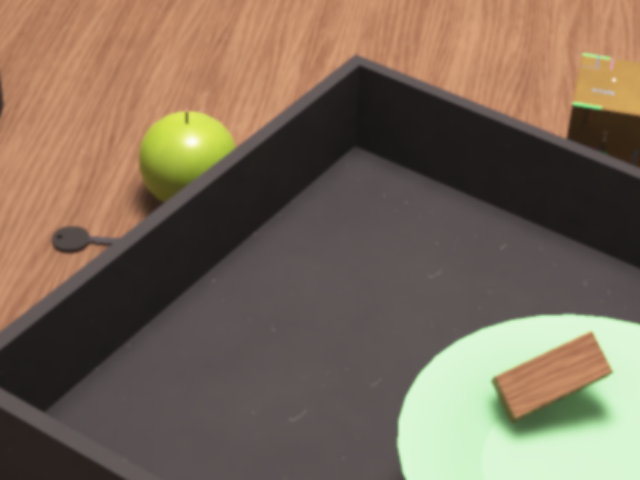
Looking at the key near (x=77, y=240) and the block near (x=551, y=376), the camera sits closer to the block.
Of the spot at (x=493, y=49) and the plate near (x=607, y=471), the one sitting further away is the spot at (x=493, y=49).
Of the spot at (x=487, y=468) and the spot at (x=614, y=263), the one sitting further away is the spot at (x=614, y=263).
Measured from the camera, the spot at (x=392, y=373) is 90.9 centimeters away.
Of the spot at (x=118, y=51) and the spot at (x=502, y=170), the shallower in depth is the spot at (x=502, y=170).
From the look of it, the spot at (x=450, y=256) is 99.6 centimeters from the camera.
